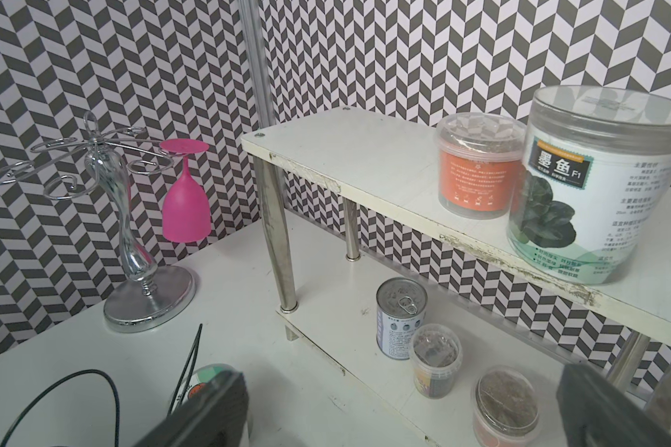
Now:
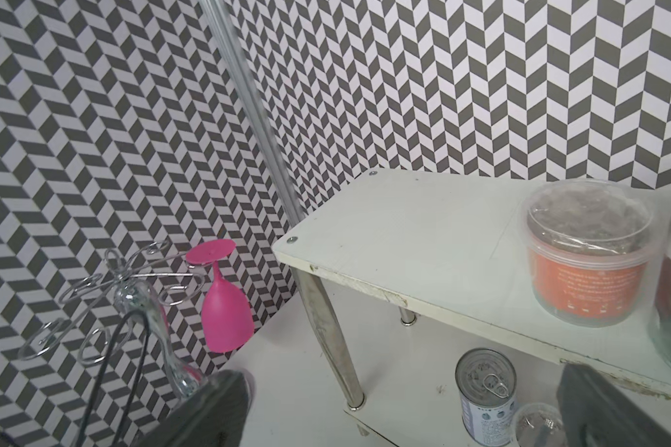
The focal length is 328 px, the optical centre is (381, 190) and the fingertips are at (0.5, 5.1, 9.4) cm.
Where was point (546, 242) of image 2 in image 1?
[446, 141]
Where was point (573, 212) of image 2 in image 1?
[470, 126]
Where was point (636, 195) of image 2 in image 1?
[510, 121]
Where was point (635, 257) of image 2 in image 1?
[502, 155]
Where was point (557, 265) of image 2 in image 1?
[450, 157]
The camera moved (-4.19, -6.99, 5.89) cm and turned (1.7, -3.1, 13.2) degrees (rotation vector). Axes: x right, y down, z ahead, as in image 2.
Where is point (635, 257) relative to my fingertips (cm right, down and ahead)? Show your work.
In image 1: (502, 155)
Lens distortion: small
Corrected for the turn = (502, 155) rotated by (-1.7, 3.1, -13.2) degrees = (512, 135)
Shift in x = 512 − 635 = -123 px
Pixels from centre = 512 − 381 = 131 px
Depth = (focal length × move right − pixels from centre × move ahead) ÷ shift = (328 × (-4.19) − 131 × 5.89) ÷ (-123) = (-1374.32 − 771.59) ÷ (-123) = -2145.91 ÷ (-123) = 17.4 cm
Right of the camera ≈ 13.4 cm
Down from the camera ≈ 3.3 cm
From the fingertips = (right, down, depth) − fingertips = (13.4, 3.3, 17.4) − (0.5, 5.1, 9.4) = (12.9, -1.8, 8.0) cm
Would closing now pinch that exact spot? no
